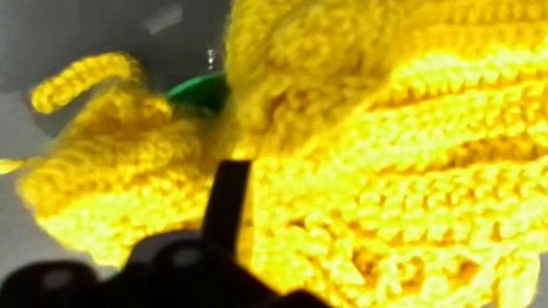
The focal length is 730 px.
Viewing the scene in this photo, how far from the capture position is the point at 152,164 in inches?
9.37

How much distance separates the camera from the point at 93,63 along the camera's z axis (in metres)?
0.31

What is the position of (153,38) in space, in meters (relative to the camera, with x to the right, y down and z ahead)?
(-0.050, -0.049, 0.305)

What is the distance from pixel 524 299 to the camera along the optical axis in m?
0.24

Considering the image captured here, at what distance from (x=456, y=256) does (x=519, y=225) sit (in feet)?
0.07

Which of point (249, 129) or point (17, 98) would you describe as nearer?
point (249, 129)

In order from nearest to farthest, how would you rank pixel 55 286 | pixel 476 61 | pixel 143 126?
pixel 55 286 < pixel 476 61 < pixel 143 126

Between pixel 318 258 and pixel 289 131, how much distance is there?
0.05 meters

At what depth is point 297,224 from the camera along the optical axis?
0.25 meters

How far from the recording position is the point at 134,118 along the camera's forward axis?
25.0 centimetres

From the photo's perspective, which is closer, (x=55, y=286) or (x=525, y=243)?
(x=55, y=286)

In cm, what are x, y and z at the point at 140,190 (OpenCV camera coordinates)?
(-4.2, 1.2, 23.6)

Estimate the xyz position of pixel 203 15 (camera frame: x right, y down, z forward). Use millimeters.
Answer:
(-29, -57, 300)

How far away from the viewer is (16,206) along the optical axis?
337 millimetres

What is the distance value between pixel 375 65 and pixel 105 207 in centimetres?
9.7

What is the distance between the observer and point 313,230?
247 mm

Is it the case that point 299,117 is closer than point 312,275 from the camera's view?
Yes

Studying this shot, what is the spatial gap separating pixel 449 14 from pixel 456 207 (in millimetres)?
61

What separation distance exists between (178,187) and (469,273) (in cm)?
9.8

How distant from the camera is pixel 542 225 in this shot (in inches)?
9.10

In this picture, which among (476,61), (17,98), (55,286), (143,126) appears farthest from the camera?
(17,98)

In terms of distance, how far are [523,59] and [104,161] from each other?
0.14 meters

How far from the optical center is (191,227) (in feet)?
0.78
